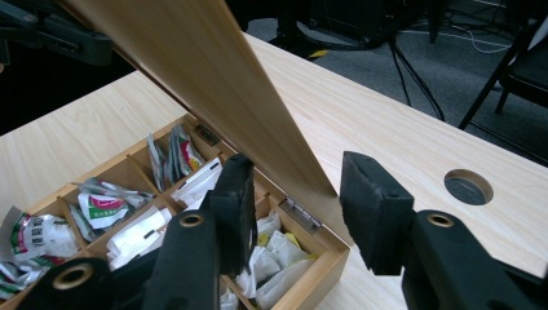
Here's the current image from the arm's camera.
Input: does pixel (357, 54) sit further than 3000 millimetres away from the lens
Return JSON.
Output: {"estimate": false}
Input: Depth estimate for pixel (431, 132), please. In millimeters, please. Return JSON.
Output: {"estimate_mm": 378}
Input: Which is closer to where the photo was taken from, pixel (517, 208) or pixel (478, 74)? Return JSON.
Output: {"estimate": "pixel (517, 208)"}
Input: How far does pixel (508, 140) lie from the point of view of this shot? In millimeters, please. Return JSON.
Output: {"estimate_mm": 1093}
Input: Is pixel (250, 115) at less than 130 millimetres from the camera? Return JSON.
Output: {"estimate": true}
Input: Judging from the image, how far is pixel (431, 132) from pixel (328, 57)? In millimeters, please. Return JSON.
Output: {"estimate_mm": 1380}
Input: How far would I have to move to get from pixel (250, 115) to pixel (517, 208) in a straight line? In millimeters, please. Return JSON.
Output: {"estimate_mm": 362}
